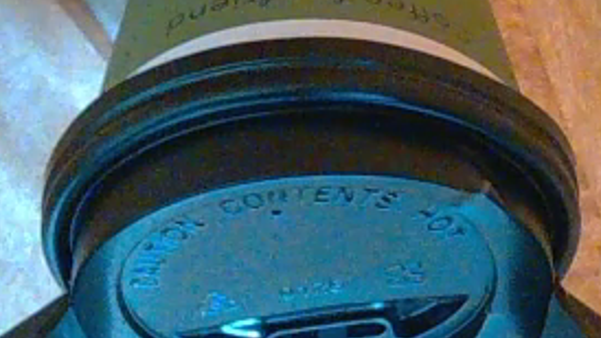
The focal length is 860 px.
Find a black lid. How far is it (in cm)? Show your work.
Location: (308, 231)
Edge pixels: (44, 238), (575, 238)
Apparent size = 575 - 44 = 531 px
Physical size ≈ 7.8 cm
Depth = focal length * physical size / apparent size = 860 * 7.8 / 531 = 12.6 cm
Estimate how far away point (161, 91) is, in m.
0.113
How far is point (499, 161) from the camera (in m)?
0.119
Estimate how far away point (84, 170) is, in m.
0.117
